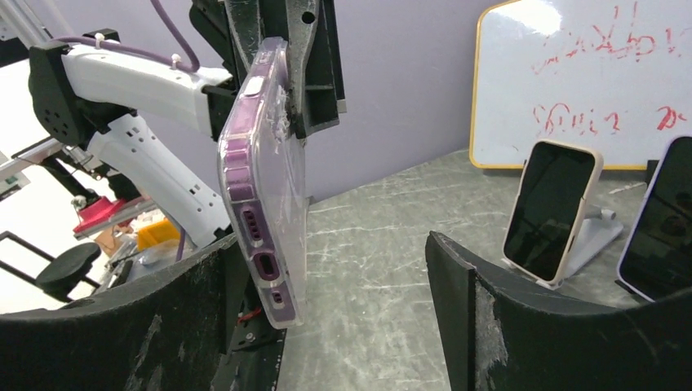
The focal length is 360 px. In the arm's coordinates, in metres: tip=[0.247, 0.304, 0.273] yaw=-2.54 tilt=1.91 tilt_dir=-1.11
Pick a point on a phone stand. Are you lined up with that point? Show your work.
Phone stand: pixel (601, 228)
Going straight down, the gripper lands at: (338, 238)
Offset right in the picture ≈ 0.233 m
Offset up in the picture ≈ 0.231 m
Picture right, in the arm's axes = (cos(yaw), sin(yaw)) = (cos(-2.54), sin(-2.54)) = (-0.824, -0.566)
Picture up, in the arm's axes = (-sin(yaw), cos(yaw)) = (0.566, -0.824)
Move = offset right × picture right + offset up × picture up = 0.233 × (-0.824, -0.566) + 0.231 × (0.566, -0.824) = (-0.061, -0.322) m
Target = tip + move = (0.247, 0.304) + (-0.061, -0.322) = (0.186, -0.018) m
Distance to move = √((-0.061)² + (-0.322)²) = 0.328 m
Lined up (within 0.02 m)? 0.328 ≥ 0.02, so no
